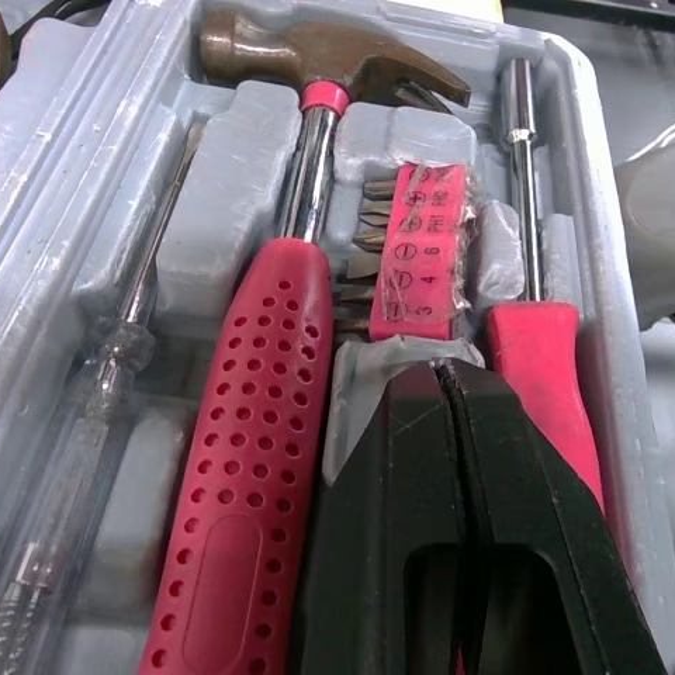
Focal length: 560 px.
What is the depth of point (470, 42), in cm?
16.5
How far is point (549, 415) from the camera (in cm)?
10.3
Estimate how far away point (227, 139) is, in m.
0.127
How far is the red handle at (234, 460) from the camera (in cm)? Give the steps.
Physical size ≈ 2.0 cm
Edge pixels: (190, 450), (312, 478)
Apparent size = √((312 − 190)² + (478 − 450)²) = 125 px
Depth = focal length × physical size ÷ apparent size = 560 × 2.0 ÷ 125 = 9.0 cm
